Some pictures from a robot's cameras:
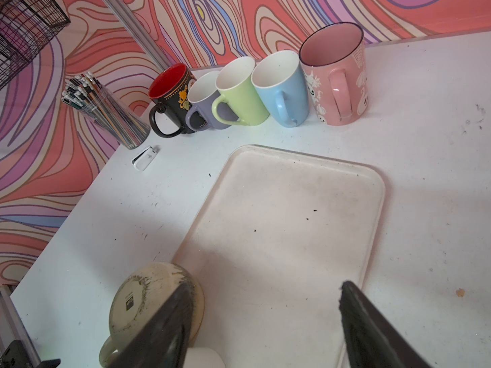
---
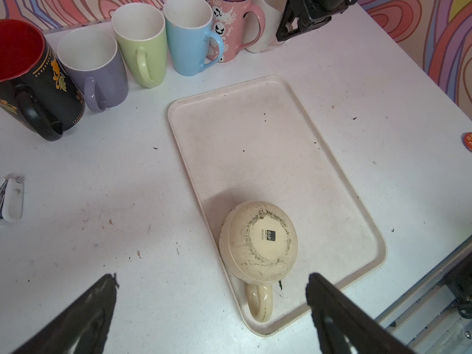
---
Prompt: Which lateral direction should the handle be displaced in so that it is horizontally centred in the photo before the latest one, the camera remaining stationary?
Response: Left

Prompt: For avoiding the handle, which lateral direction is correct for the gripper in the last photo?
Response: Right

